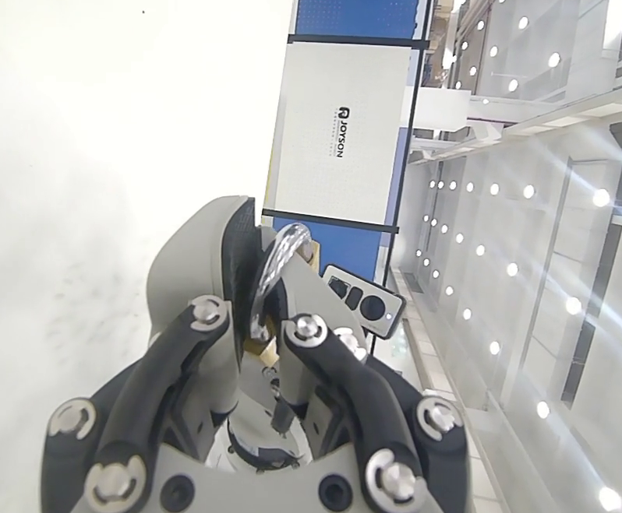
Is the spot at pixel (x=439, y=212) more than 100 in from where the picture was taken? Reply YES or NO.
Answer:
YES
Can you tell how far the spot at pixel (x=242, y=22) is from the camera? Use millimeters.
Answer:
368 mm
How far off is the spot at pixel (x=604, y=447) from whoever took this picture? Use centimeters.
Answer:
361.2 cm
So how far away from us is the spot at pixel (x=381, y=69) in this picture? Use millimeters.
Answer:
2695 mm
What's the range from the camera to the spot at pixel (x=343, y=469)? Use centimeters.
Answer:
6.8 cm
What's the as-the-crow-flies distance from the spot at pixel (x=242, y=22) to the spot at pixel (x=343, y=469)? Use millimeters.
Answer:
419 mm
